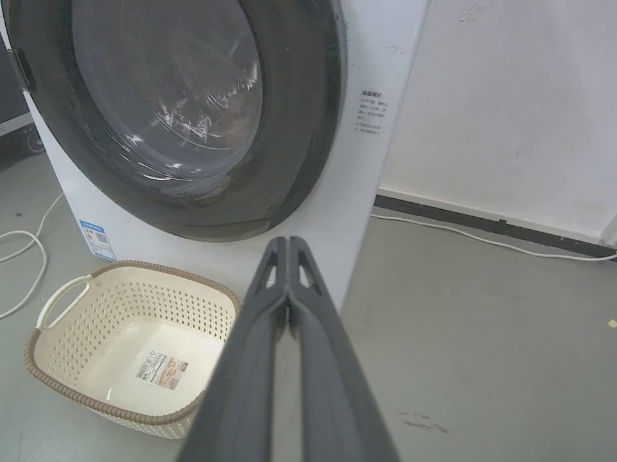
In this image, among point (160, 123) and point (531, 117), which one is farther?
point (531, 117)

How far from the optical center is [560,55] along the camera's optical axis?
2.360 ft

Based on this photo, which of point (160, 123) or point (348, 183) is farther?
point (160, 123)

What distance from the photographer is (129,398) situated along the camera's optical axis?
519mm

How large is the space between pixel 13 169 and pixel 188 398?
3.657 feet

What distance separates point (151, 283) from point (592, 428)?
87.3 cm

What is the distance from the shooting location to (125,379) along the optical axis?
542mm

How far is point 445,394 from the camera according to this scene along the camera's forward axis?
59.8 cm

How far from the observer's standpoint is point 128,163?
0.499 meters

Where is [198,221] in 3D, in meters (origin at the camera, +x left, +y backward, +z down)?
(0.166, -0.474, -0.016)

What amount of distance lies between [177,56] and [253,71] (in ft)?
0.404

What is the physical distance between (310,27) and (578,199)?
905mm

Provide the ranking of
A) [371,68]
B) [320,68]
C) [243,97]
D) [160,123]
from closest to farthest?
1. [320,68]
2. [371,68]
3. [243,97]
4. [160,123]

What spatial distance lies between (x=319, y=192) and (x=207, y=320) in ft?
1.134

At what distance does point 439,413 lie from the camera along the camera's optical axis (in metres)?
0.570

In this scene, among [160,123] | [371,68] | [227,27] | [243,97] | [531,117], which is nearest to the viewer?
[371,68]

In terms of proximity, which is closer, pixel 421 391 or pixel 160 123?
pixel 160 123

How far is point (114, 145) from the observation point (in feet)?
1.642

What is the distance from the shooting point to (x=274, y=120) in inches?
14.29

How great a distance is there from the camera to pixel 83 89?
1.549 feet

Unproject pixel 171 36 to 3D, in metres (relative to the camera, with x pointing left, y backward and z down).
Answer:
(0.184, -0.430, -0.264)

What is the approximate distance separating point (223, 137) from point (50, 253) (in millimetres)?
628

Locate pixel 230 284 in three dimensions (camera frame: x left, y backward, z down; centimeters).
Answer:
(15.7, -63.1, 10.8)
